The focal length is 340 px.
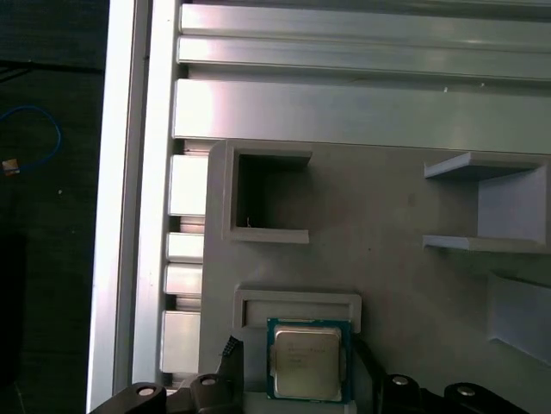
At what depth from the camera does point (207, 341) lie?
0.17 m

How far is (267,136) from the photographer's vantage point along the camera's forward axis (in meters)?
0.17

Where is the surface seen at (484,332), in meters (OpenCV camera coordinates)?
(0.103, 0.060, 0.167)

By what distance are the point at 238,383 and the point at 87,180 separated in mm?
1088

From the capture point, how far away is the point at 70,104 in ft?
3.40

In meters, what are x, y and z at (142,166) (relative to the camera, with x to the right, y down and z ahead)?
(-0.070, -0.023, 0.178)

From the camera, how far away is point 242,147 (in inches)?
5.22

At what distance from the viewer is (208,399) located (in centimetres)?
9.0

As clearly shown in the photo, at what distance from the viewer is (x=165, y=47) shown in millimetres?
176

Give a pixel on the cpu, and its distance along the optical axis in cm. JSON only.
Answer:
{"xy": [307, 360], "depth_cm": 15.0}

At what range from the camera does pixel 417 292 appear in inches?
6.59

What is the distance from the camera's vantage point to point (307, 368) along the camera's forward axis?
15.0 cm

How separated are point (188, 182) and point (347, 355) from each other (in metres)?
0.11

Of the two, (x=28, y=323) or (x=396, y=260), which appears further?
(x=28, y=323)

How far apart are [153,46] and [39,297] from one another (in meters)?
1.11

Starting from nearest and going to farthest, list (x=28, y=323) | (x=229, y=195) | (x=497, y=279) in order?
1. (x=229, y=195)
2. (x=497, y=279)
3. (x=28, y=323)

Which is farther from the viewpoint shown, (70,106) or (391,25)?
(70,106)

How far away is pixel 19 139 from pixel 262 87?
1168 millimetres
